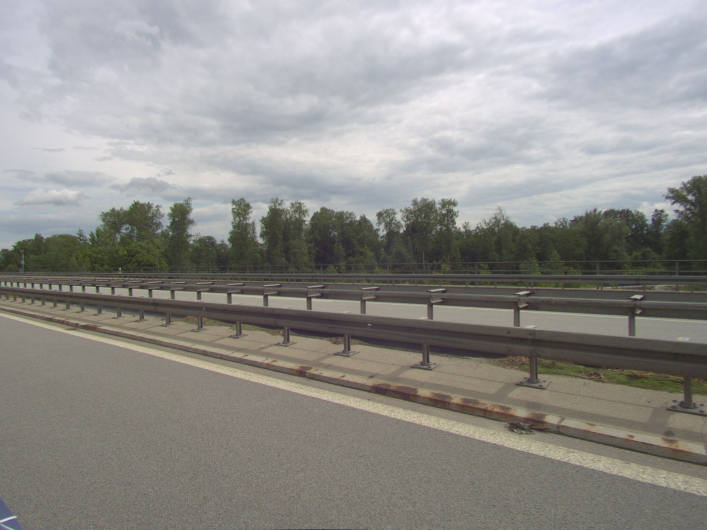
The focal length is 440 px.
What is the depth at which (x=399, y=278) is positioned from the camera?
2255 centimetres

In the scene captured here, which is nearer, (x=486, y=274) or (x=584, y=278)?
(x=584, y=278)

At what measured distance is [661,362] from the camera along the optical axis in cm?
403

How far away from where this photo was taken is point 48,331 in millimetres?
10897

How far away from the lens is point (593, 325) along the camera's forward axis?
345 inches

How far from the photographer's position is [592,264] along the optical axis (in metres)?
18.5

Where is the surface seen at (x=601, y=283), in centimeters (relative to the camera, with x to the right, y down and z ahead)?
(922, 68, 1726)

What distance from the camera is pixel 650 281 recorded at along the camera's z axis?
53.8 ft

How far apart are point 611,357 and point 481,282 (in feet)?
52.7

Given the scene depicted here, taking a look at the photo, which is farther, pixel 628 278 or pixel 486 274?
pixel 486 274

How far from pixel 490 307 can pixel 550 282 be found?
12.8m

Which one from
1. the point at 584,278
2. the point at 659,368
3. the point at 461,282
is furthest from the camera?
the point at 461,282

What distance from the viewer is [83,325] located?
11080 mm

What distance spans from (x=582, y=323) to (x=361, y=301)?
4.54m

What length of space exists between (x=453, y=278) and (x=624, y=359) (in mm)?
16646

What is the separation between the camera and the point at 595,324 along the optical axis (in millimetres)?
8975

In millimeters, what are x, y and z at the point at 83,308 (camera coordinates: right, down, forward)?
(-9318, 1469, 14563)

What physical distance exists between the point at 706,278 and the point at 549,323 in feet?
32.7

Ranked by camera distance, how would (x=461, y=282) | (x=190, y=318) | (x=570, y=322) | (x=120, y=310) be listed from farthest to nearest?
(x=461, y=282), (x=120, y=310), (x=570, y=322), (x=190, y=318)

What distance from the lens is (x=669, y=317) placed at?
18.3 ft

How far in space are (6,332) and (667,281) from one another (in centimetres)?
2036

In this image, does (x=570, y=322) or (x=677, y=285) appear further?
(x=677, y=285)

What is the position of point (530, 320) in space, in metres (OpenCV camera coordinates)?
(3.76, 1.15, 9.75)
